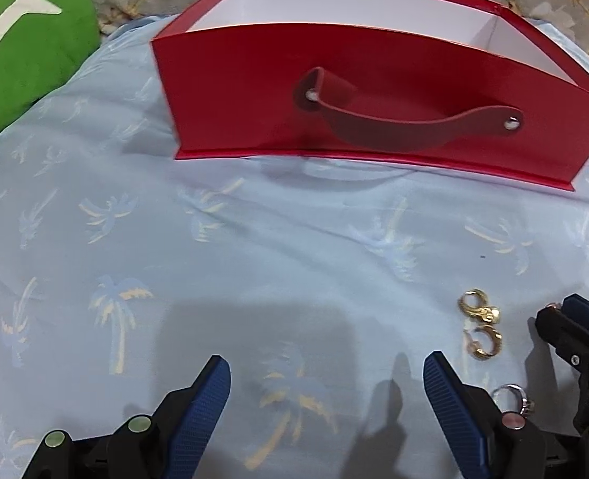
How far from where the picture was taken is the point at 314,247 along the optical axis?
171mm

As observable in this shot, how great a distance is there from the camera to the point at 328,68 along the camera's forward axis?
164 mm

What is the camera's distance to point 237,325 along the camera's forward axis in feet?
0.49

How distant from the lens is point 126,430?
6.6 centimetres

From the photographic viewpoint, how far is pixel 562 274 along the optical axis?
15.5 centimetres

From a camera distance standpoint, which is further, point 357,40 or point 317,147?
point 317,147

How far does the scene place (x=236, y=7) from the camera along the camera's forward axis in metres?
0.30

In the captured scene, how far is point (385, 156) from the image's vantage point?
0.682 ft

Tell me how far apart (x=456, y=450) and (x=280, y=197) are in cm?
15.8

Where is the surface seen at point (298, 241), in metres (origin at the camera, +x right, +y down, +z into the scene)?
(0.002, 0.001, 0.173)

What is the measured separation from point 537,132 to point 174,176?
25.3 centimetres

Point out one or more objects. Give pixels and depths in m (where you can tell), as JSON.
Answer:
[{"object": "loose hoop", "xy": [485, 344]}, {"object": "green cushion", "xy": [2, 54]}, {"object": "light blue sheet", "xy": [272, 254], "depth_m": 0.170}, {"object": "charm hoop", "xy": [478, 307]}, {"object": "ring", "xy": [512, 396]}, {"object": "red box", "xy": [378, 101], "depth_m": 0.177}]

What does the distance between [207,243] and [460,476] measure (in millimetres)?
173

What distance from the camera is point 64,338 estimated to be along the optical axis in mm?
144

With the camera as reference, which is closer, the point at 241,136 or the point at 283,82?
the point at 283,82

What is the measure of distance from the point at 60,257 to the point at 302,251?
16.2cm

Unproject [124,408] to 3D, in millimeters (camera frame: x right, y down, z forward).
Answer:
(-83, 77, 124)

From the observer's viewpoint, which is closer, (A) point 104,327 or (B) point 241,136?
(A) point 104,327
